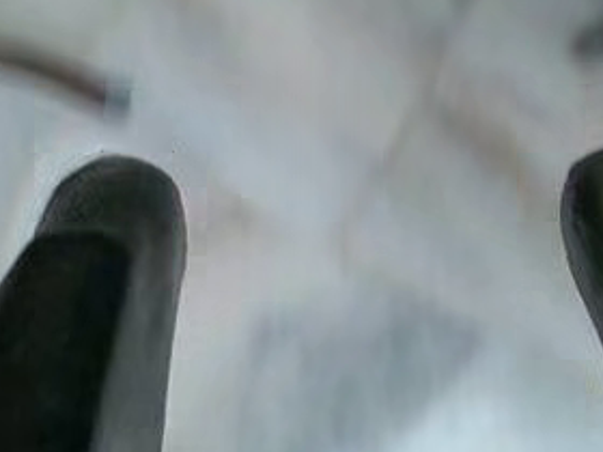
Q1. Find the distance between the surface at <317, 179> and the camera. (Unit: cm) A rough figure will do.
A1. 72cm

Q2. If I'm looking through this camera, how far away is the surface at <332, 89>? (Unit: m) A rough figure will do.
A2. 0.76m

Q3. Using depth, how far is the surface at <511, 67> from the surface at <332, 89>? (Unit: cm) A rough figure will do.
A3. 16cm

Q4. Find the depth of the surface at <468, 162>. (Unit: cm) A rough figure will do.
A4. 74cm

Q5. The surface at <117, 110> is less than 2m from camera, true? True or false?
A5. true

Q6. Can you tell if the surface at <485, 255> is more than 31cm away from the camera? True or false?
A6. true

